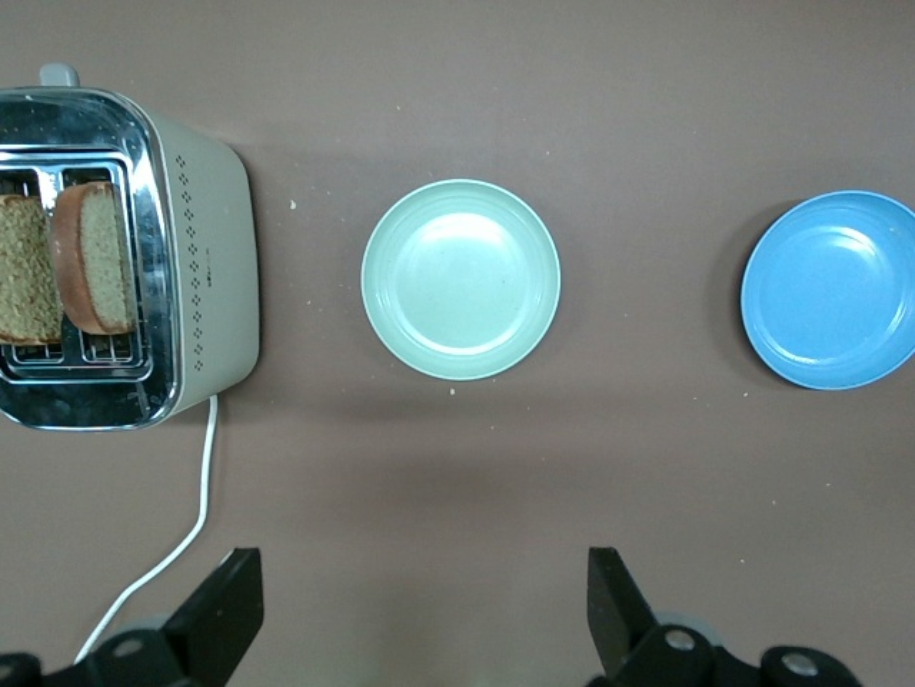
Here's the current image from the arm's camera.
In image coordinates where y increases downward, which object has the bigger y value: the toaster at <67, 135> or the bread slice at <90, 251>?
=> the bread slice
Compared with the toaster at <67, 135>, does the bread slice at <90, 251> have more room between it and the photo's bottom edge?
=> no
